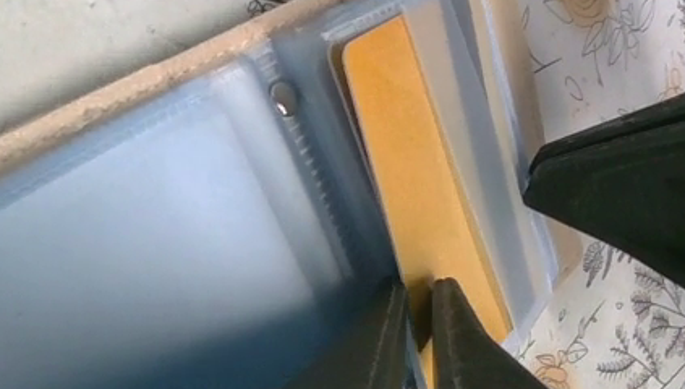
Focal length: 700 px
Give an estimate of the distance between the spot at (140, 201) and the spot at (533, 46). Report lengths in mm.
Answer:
133 mm.
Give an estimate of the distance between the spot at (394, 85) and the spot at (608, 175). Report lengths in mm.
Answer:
61 mm.
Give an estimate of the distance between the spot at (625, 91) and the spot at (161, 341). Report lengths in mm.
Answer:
190 mm.
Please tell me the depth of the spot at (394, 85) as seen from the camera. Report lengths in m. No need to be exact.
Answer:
0.14 m.
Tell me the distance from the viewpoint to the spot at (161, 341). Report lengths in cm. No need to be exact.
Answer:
11 cm.
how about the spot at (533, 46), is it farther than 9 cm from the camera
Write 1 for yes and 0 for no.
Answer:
1
